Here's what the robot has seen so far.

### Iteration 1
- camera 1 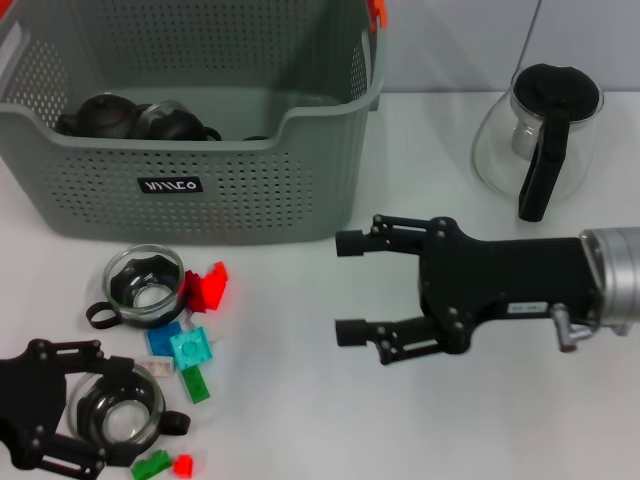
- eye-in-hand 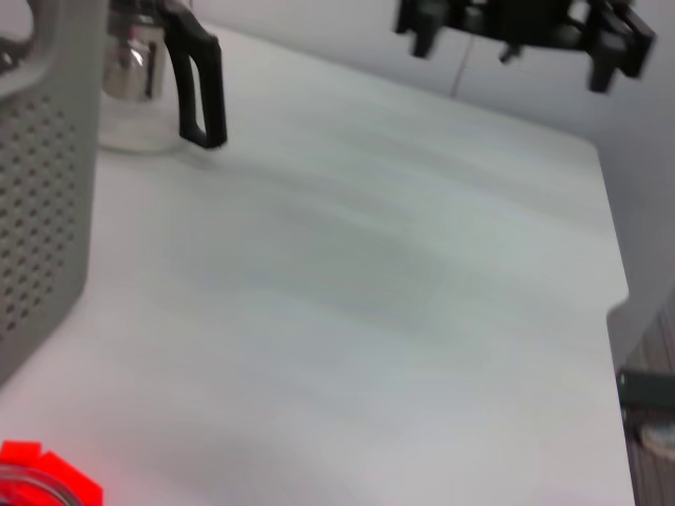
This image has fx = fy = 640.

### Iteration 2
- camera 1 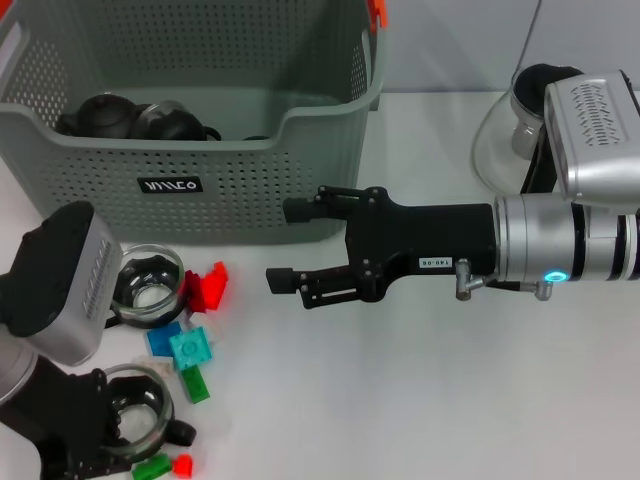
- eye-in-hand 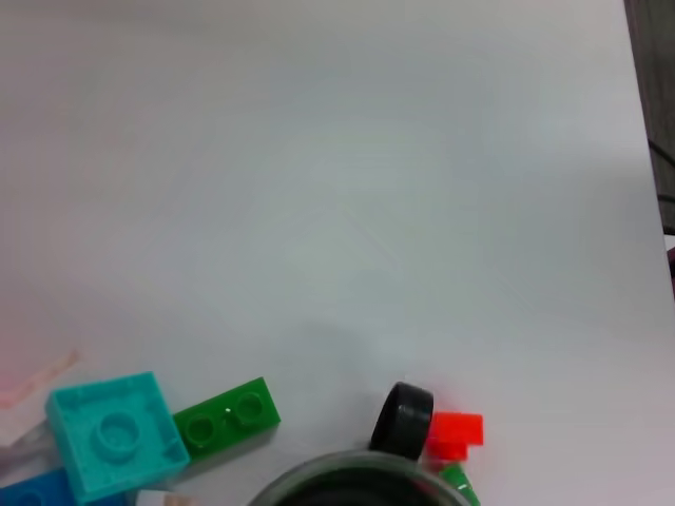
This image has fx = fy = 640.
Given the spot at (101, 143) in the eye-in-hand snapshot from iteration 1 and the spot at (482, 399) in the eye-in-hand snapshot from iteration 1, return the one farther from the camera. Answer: The spot at (101, 143) in the eye-in-hand snapshot from iteration 1
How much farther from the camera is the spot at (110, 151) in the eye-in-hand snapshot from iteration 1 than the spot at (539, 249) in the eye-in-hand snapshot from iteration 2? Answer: 29.2 cm
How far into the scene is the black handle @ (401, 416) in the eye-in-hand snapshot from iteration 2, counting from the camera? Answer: Approximately 18.5 cm
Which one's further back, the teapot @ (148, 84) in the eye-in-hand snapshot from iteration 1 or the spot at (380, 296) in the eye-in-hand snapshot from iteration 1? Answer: The teapot @ (148, 84) in the eye-in-hand snapshot from iteration 1
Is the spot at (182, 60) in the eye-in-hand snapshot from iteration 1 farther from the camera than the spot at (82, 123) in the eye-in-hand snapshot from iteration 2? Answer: Yes
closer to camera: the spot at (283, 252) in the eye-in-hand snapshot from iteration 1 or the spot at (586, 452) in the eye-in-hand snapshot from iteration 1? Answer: The spot at (586, 452) in the eye-in-hand snapshot from iteration 1
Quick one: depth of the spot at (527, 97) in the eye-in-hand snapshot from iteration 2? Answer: Approximately 27.3 cm
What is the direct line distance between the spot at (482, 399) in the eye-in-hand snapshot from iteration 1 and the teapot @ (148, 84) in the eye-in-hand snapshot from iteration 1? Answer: Approximately 36.7 cm
